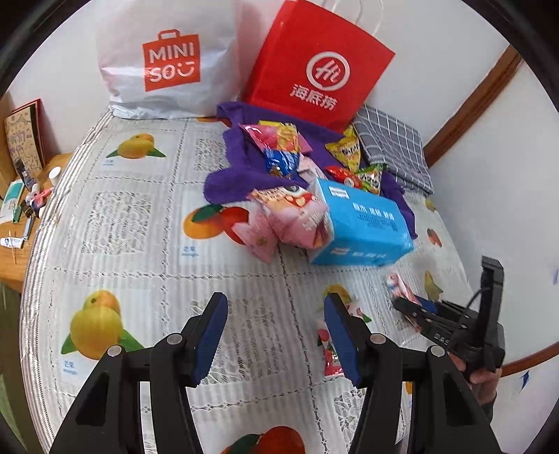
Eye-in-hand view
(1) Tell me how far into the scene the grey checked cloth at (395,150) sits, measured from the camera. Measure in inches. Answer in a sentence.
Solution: The estimated depth of the grey checked cloth at (395,150) from the camera is 18.3 in.
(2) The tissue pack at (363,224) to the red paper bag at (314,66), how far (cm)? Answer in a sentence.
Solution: The estimated distance from the red paper bag at (314,66) to the tissue pack at (363,224) is 29.5 cm.
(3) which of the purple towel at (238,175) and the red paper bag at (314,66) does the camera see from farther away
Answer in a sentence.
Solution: Of the purple towel at (238,175) and the red paper bag at (314,66), the one sitting further away is the red paper bag.
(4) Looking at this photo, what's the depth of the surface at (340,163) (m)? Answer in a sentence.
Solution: The camera sees the surface at (340,163) at a depth of 0.391 m.
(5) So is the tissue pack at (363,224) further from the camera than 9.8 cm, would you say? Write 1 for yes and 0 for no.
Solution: 1
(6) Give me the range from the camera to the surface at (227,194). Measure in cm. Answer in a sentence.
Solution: Measured from the camera, the surface at (227,194) is 23.6 cm away.
